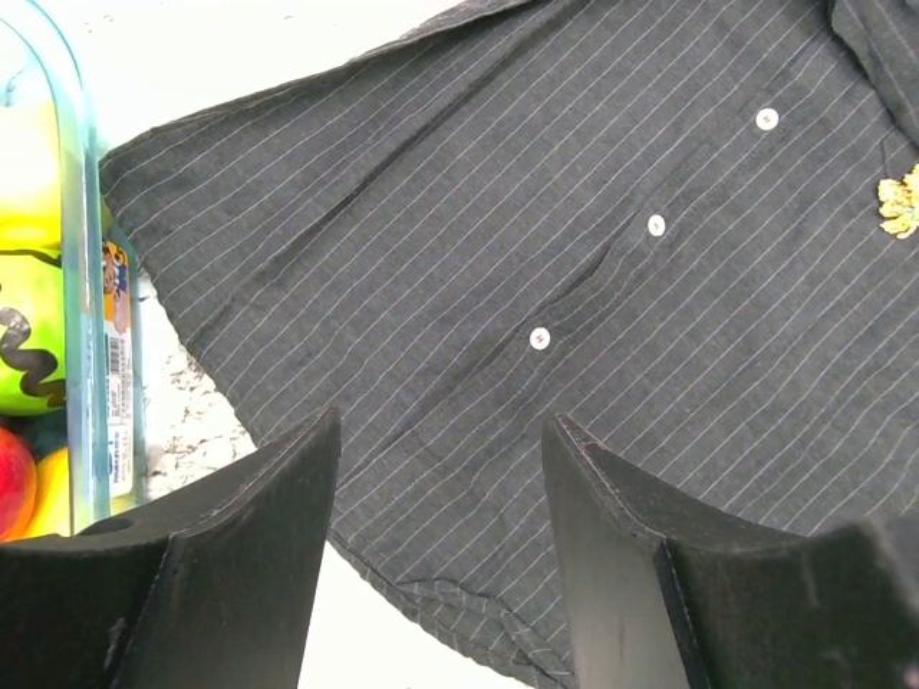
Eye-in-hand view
### Which is it in the photo: is the white button at (x=540, y=338) up or down from the cloth at (x=595, y=211)?
down

### If the gripper moves 100 mm forward, will its fingertips undershoot the cloth at (x=595, y=211)? Write 1 for yes and 0 for no.
1

### Are the jaws located right of the white button at (x=540, y=338) in this frame? Write 1 for yes and 0 for no.
0

### moving the gripper 60 mm forward: do the fingertips end up short of the white button at (x=540, y=338)? Write 1 for yes and 0 for no.
1

### Should the robot shift its gripper right or left to close the space between the gripper and the cloth at (x=595, y=211)?
right

